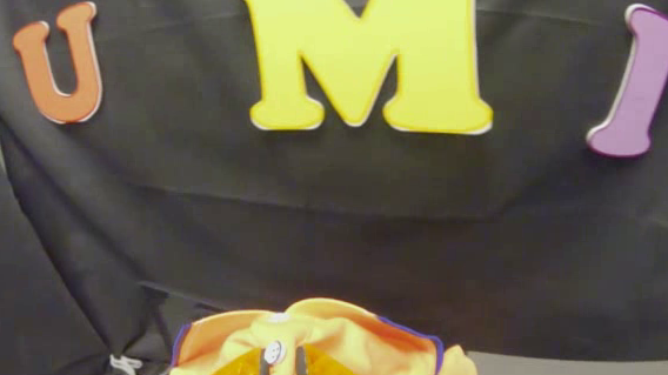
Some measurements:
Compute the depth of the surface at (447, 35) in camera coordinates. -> roughly 46.3 cm
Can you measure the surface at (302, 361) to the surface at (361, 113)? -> roughly 47.7 cm
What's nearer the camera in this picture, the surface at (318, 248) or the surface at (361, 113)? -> the surface at (361, 113)
